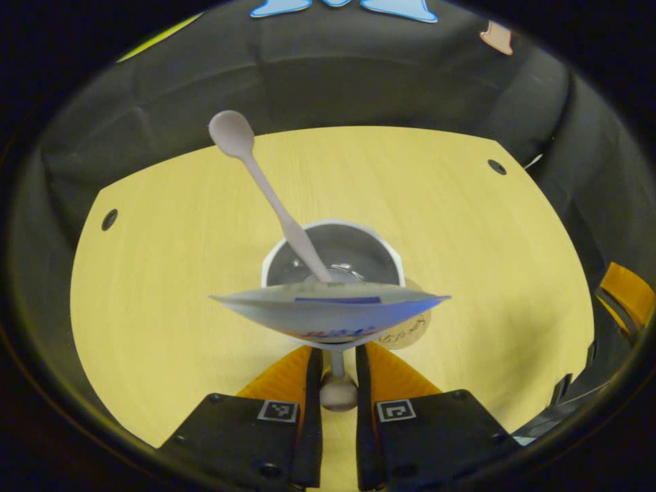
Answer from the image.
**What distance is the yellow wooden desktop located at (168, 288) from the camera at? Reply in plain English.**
Approximately 231 mm.

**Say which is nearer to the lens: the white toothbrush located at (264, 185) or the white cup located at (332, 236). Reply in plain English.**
Looks like the white toothbrush.

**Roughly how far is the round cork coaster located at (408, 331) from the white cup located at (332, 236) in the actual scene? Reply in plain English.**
Straight line: 157 mm.

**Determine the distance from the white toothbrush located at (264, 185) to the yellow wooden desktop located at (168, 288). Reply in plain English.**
Close to 243 mm.

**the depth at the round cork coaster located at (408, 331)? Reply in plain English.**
It's about 210 mm away.

